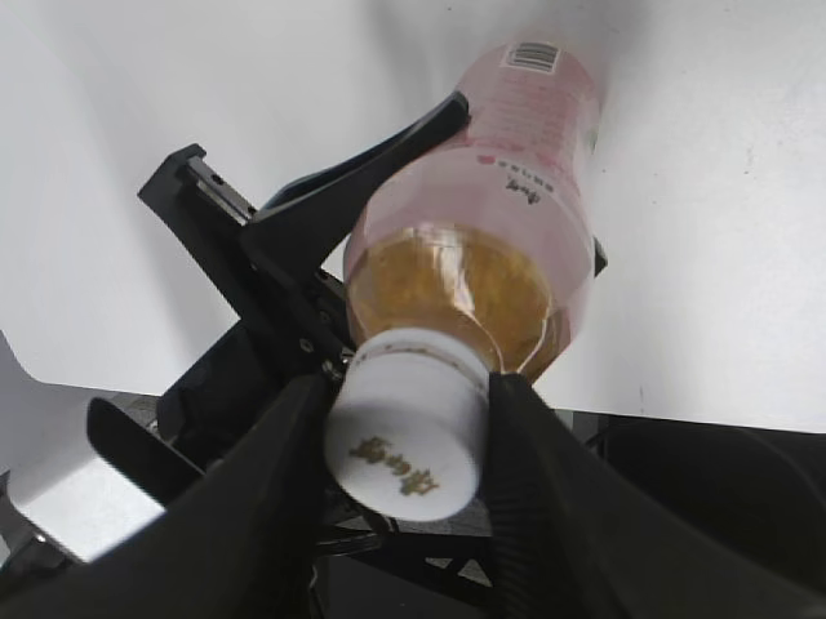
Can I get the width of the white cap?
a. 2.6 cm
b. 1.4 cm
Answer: a
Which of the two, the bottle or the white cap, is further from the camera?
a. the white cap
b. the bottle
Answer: b
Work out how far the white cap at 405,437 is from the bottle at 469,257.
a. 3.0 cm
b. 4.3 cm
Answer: b
